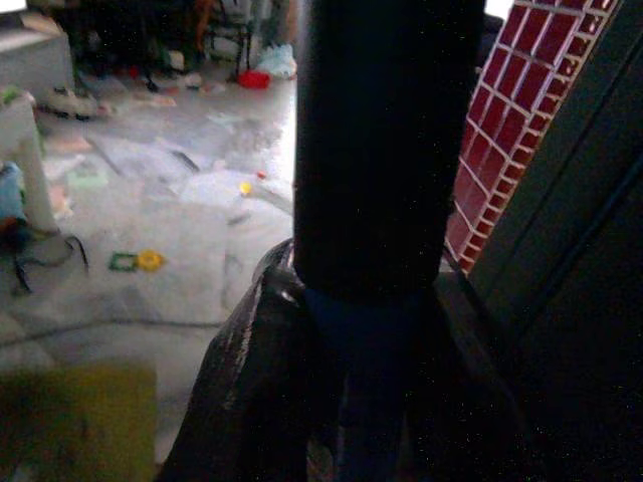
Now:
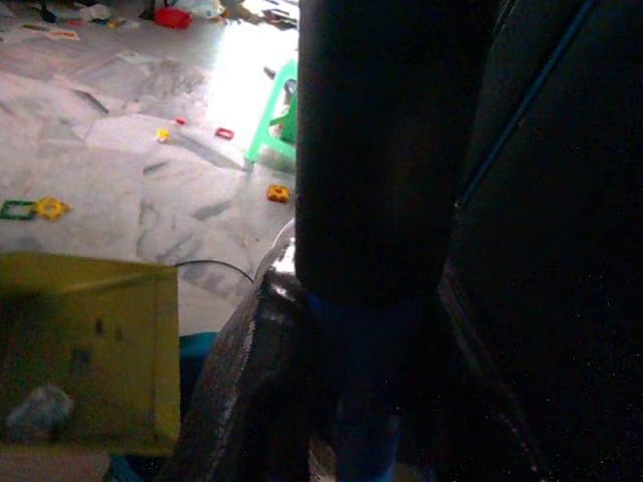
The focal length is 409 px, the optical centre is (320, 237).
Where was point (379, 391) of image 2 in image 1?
on the gripper
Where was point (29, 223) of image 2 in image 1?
[132, 274]
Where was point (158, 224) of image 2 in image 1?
[241, 275]
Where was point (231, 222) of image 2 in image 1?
hidden
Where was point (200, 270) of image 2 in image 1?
hidden
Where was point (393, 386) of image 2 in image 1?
on the gripper
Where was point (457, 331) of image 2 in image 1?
on the gripper
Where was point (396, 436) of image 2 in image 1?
on the gripper
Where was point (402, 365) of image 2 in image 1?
on the gripper
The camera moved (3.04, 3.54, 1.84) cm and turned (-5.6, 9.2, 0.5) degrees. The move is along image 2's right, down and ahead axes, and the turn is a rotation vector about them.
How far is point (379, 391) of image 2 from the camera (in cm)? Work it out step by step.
Same point in image 1: it moves with the camera, so can't triangulate
Estimated depth ≈ 6.9 cm
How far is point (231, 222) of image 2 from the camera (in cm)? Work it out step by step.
Same point in image 1: hidden, so can't triangulate
Estimated depth ≈ 124.0 cm
